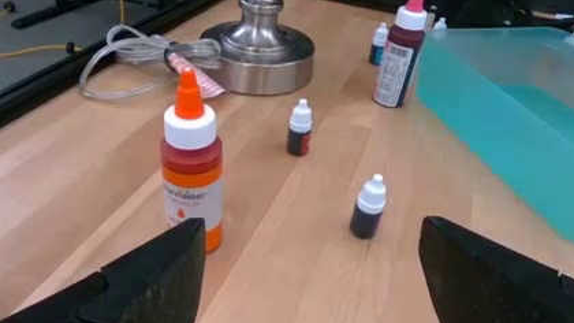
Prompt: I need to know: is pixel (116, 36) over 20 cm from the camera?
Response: yes

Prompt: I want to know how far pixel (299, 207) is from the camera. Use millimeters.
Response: 329 mm

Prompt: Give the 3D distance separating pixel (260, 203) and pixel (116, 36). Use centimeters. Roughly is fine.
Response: 28 cm

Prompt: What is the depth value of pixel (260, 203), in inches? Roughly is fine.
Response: 13 in

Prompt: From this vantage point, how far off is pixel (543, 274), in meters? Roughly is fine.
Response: 0.08 m

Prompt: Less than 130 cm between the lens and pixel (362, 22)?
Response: yes

